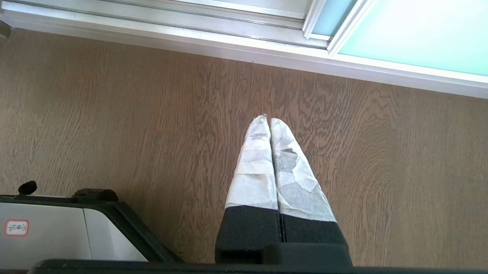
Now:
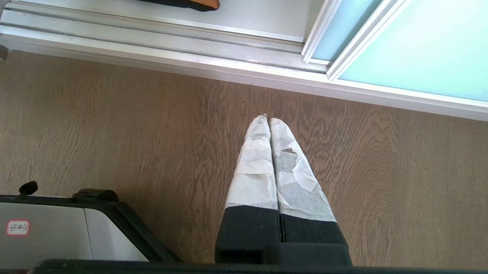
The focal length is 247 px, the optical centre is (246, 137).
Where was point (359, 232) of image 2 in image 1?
[359, 207]
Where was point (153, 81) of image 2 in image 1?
[155, 58]
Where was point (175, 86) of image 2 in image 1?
[177, 63]
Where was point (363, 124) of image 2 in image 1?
[363, 101]
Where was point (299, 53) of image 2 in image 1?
[299, 29]
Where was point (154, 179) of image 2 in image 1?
[156, 154]
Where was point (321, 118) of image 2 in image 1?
[322, 95]
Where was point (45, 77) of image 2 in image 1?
[48, 55]
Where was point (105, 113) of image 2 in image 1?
[108, 90]
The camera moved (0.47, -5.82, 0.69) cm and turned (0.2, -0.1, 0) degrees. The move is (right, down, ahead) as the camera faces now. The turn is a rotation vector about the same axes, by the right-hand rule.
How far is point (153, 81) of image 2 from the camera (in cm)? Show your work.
In image 1: (155, 58)
Lens distortion: small
Corrected for the turn = (155, 58) rotated by (-0.2, 0.1, 0) degrees = (156, 59)
Disparity in y = 59 - 81 = -22 px
Pixels from centre = 59 - 137 = -78 px
Depth = (focal length * move down - pixels from centre * move ahead) / disparity = (247 * (-5.82) - (-78) * 0.69) / (-22) = (-1437.54 - (-53.82)) / (-22) = -1383.72 / (-22) = 62.9 cm
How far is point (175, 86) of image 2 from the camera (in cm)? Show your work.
In image 1: (177, 63)
Lens distortion: small
Corrected for the turn = (177, 63) rotated by (-0.2, 0.1, 0) degrees = (178, 64)
Disparity in y = 64 - 86 = -22 px
Pixels from centre = 64 - 137 = -73 px
Depth = (focal length * move down - pixels from centre * move ahead) / disparity = (247 * (-5.82) - (-73) * 0.69) / (-22) = (-1437.54 - (-50.37)) / (-22) = -1387.17 / (-22) = 63.1 cm
